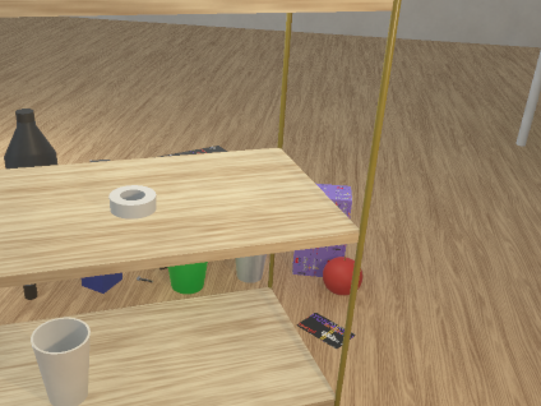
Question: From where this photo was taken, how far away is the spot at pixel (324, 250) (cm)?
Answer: 114.3 cm

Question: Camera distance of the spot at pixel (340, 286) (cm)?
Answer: 108.4 cm

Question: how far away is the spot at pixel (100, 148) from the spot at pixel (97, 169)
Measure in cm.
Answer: 86.9 cm

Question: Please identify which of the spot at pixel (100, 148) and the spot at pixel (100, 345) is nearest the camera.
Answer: The spot at pixel (100, 345)

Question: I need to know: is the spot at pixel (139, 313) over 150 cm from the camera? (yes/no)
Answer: No

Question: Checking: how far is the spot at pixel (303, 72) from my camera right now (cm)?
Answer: 259.6 cm

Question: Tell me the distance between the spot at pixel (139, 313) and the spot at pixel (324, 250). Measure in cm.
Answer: 36.3 cm

